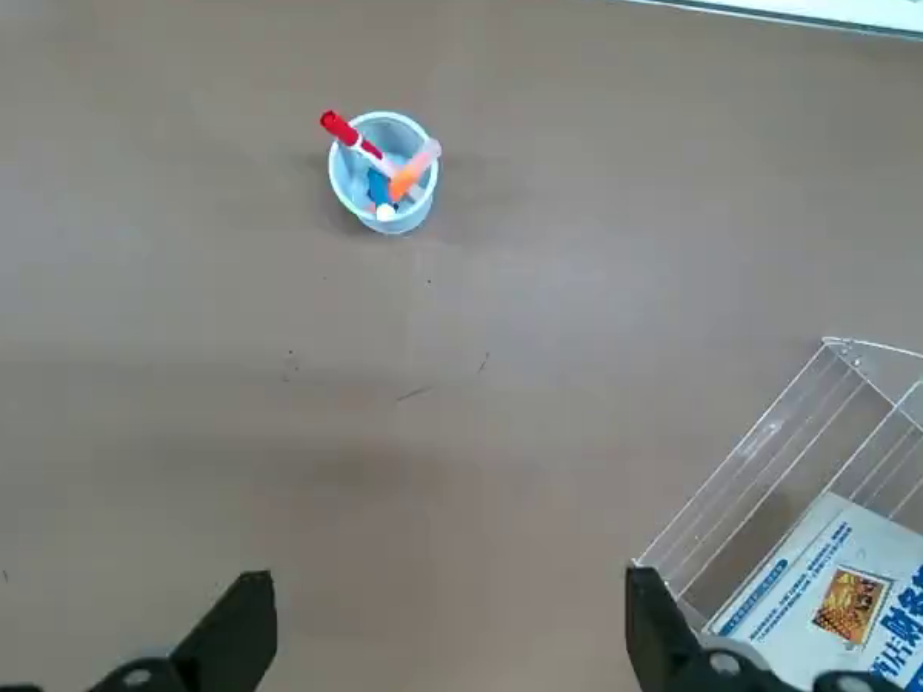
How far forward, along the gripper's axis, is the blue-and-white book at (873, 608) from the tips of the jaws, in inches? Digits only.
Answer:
11.1
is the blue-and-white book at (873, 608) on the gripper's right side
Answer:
Yes
